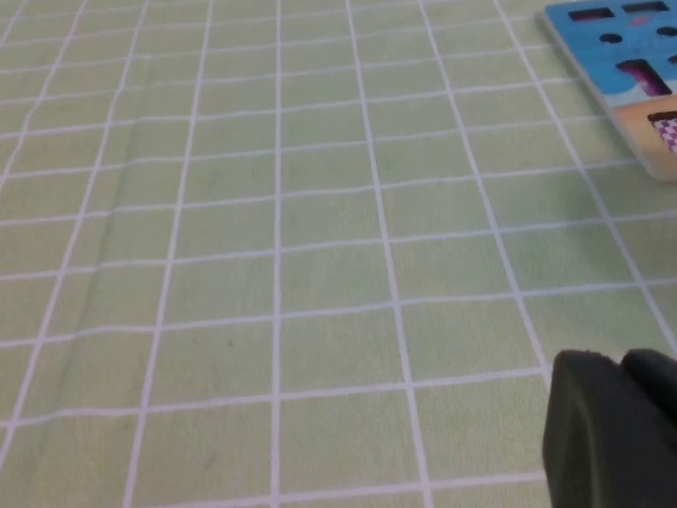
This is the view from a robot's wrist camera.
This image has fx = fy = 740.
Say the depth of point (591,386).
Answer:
about 3.9 inches
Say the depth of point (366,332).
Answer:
about 10.3 inches
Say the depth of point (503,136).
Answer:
about 13.5 inches
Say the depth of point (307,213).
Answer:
about 12.5 inches
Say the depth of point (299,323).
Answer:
about 10.6 inches
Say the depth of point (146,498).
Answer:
about 8.7 inches
